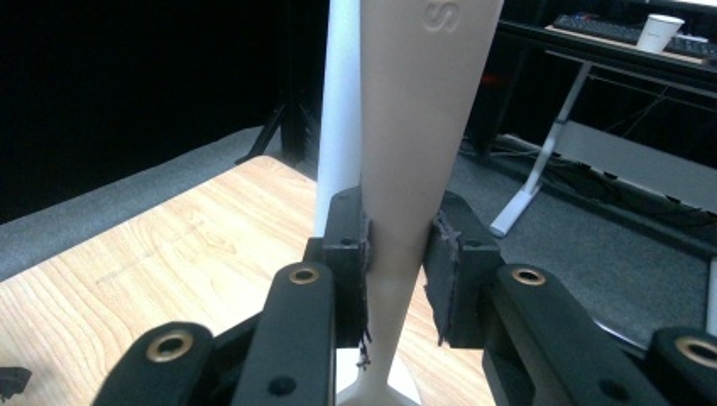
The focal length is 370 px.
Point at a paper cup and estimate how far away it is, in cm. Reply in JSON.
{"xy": [660, 29], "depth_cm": 91.1}
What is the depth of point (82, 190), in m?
1.305
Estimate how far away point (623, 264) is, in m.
1.458
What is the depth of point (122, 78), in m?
1.234
